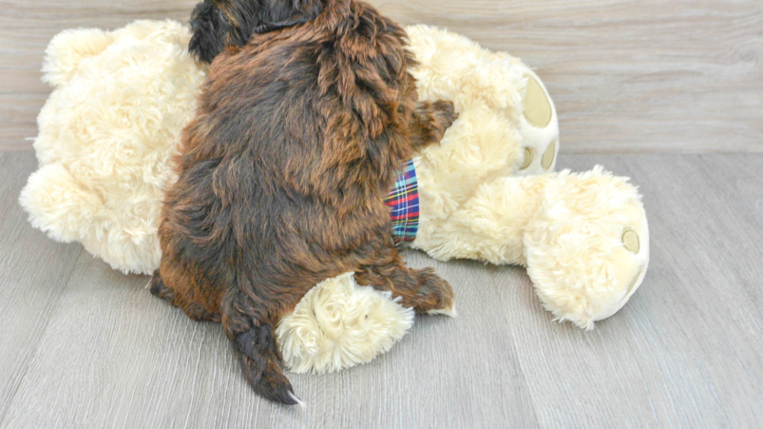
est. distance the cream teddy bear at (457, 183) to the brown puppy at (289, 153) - 15.6 cm
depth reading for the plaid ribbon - 62.1 cm
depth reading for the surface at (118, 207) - 62.6 cm
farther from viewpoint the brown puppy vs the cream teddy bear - The cream teddy bear
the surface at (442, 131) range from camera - 62.1 cm
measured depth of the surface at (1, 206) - 74.0 cm
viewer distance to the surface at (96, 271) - 66.7 cm
